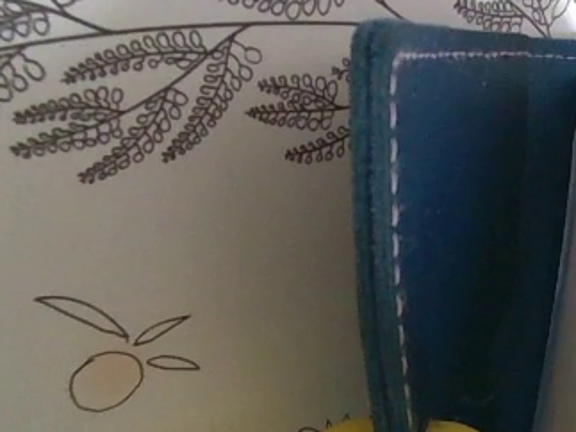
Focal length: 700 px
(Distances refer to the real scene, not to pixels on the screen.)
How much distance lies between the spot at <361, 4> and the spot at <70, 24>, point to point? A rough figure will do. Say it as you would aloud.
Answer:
Four centimetres.
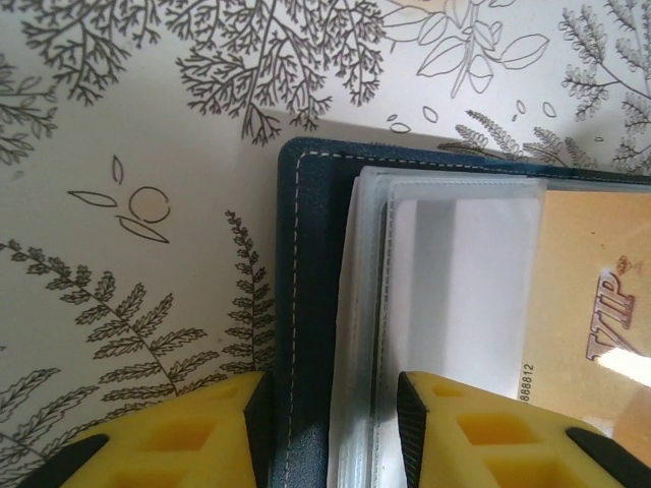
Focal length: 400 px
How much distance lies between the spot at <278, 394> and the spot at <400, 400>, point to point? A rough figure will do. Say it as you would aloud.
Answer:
Three centimetres.
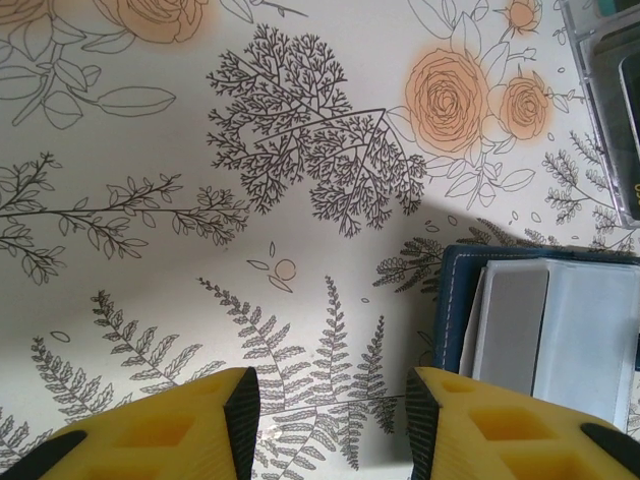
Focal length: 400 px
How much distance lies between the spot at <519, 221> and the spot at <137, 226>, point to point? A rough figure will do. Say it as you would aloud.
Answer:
Fifteen centimetres.
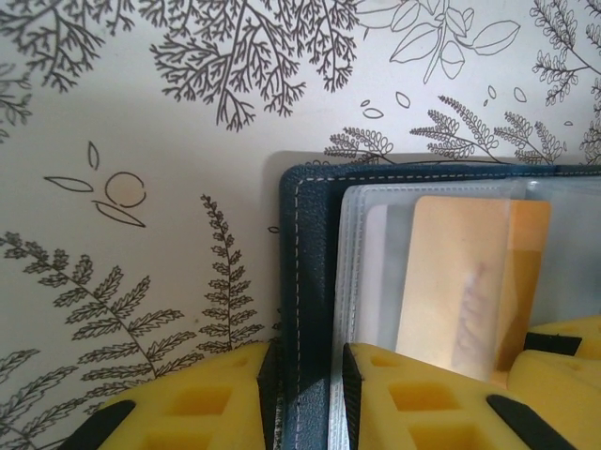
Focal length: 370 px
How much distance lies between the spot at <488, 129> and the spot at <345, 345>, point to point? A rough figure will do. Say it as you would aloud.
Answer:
Eight centimetres.
